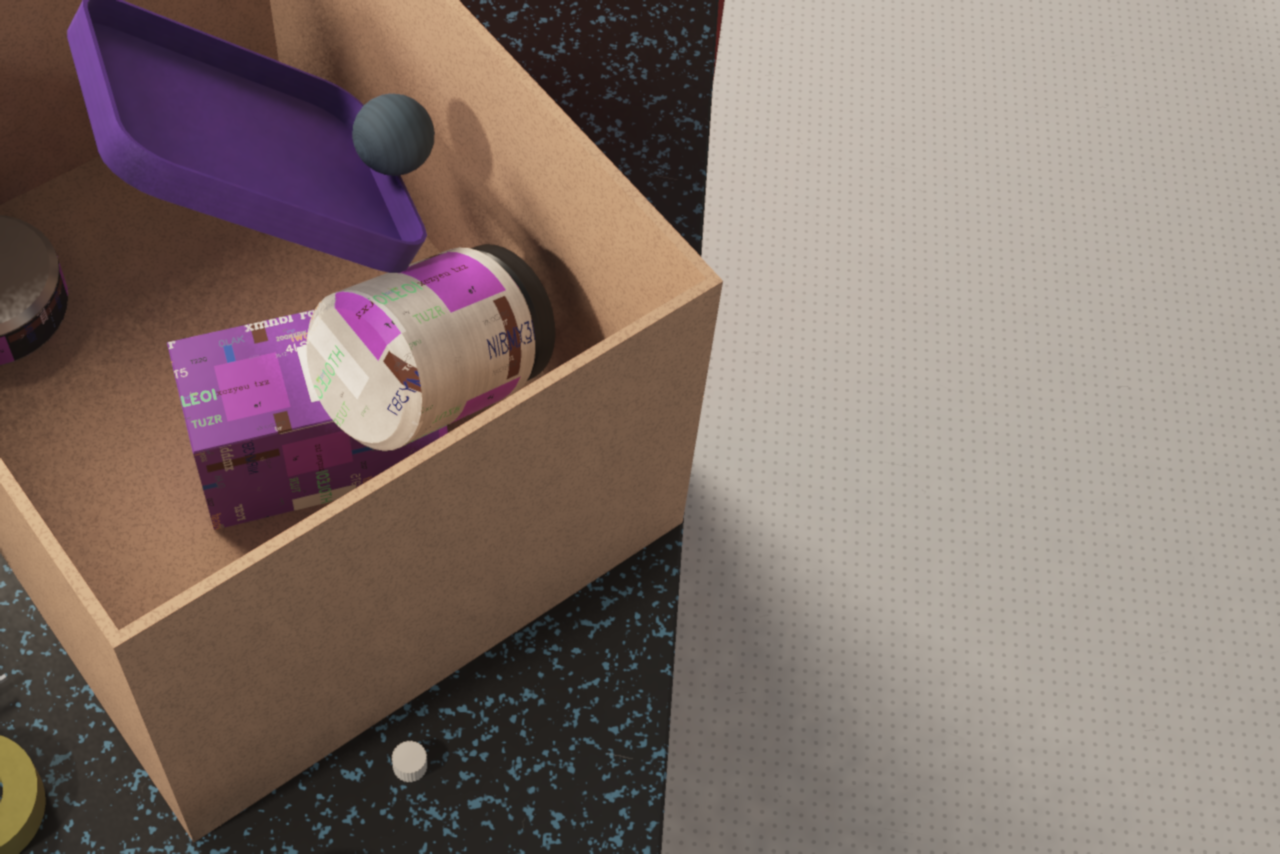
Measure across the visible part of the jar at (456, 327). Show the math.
Actual span ≈ 12.0 cm
Endpoints: (316, 393), (543, 287)
Span in pixels = √((543 - 316)² + (393 - 287)²) = 251 px
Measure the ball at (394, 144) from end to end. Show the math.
Actual span ≈ 3.9 cm
Endpoints: (394, 94), (394, 175)
Span in pixels = 175 - 94 = 81 px
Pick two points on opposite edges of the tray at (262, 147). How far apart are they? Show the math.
Actual span ≈ 16.6 cm
Endpoints: (78, 75), (414, 206)
Span in pixels = √((414 - 78)² + (206 - 75)²) = 361 px
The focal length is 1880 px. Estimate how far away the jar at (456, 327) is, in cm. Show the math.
Distance from the camera = focal length · actual span / span in pixels = 1880 · 12.0 / 251 = 89.9 cm
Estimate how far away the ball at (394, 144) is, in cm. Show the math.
Distance from the camera = focal length · actual span / span in pixels = 1880 · 3.9 / 81 = 90.5 cm
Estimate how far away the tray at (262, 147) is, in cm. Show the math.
Distance from the camera = focal length · actual span / span in pixels = 1880 · 16.6 / 361 = 86.4 cm
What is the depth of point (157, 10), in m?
1.059
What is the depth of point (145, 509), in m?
0.993
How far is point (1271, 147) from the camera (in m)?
2.183
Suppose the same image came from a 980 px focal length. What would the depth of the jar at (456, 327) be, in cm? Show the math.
Distance from the camera = focal length · actual span / span in pixels = 980 · 12.0 / 251 = 46.9 cm
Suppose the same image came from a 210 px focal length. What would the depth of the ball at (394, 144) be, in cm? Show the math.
Distance from the camera = focal length · actual span / span in pixels = 210 · 3.9 / 81 = 10.1 cm
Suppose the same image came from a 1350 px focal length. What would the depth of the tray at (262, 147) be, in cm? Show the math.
Distance from the camera = focal length · actual span / span in pixels = 1350 · 16.6 / 361 = 62.1 cm
